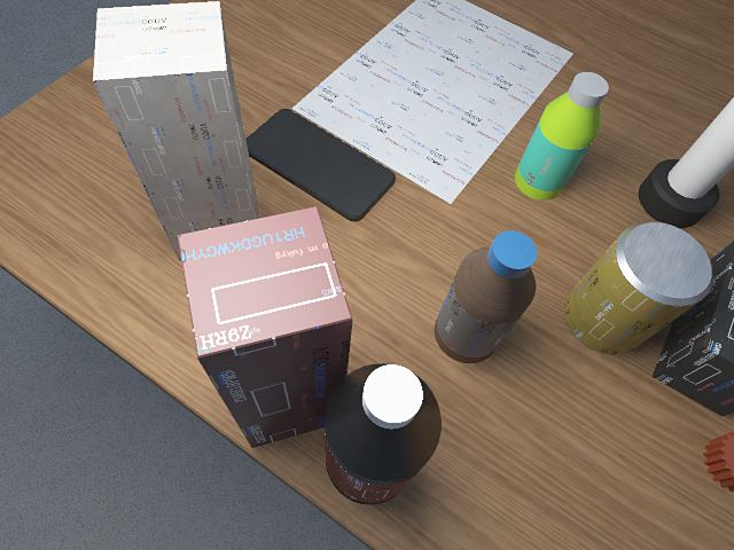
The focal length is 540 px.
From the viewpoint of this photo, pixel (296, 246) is 27.8 cm away.
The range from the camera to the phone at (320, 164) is 55.9 cm.
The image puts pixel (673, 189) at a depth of 53.8 cm.
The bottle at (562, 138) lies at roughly 48.9 cm from the camera.
